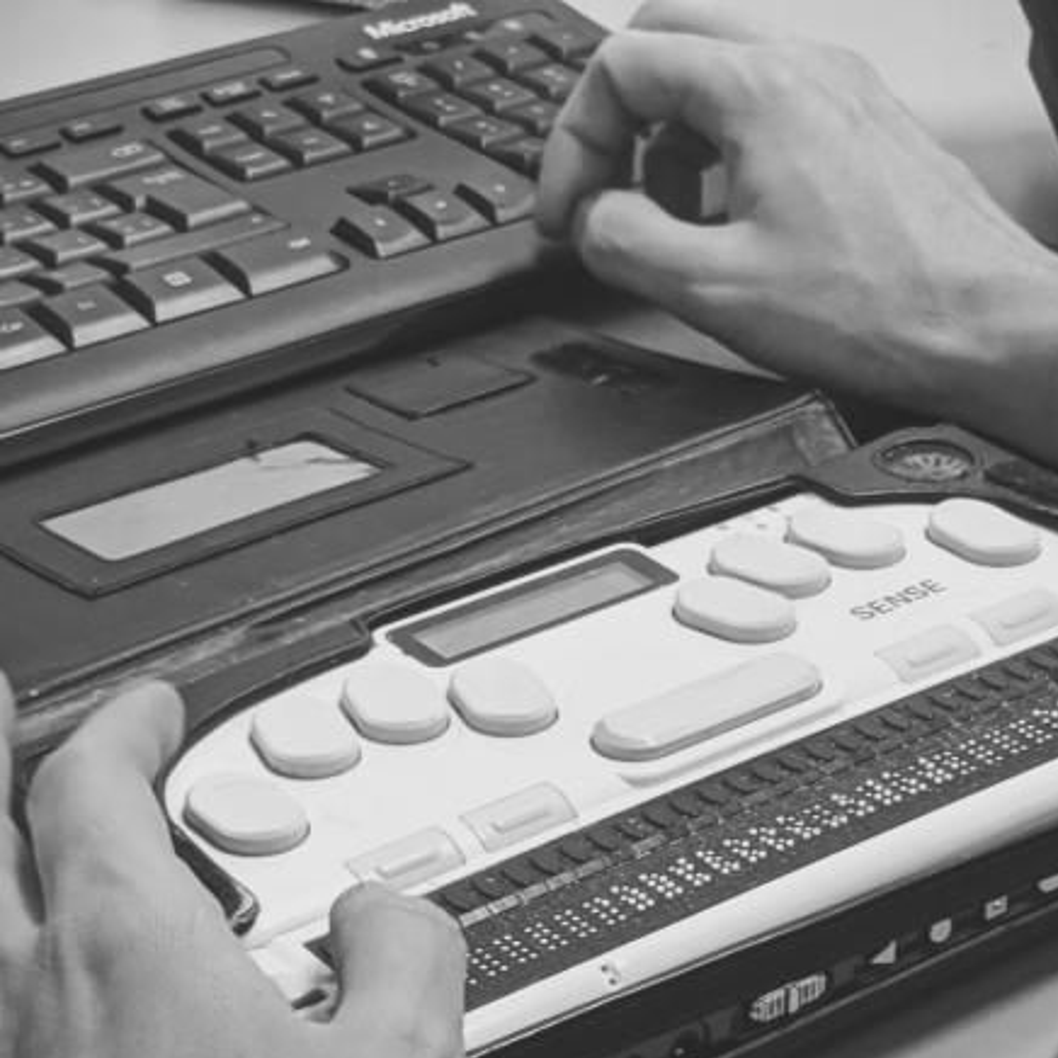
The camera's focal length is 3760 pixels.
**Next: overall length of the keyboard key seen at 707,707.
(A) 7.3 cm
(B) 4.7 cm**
B

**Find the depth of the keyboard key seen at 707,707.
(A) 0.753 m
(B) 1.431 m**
A

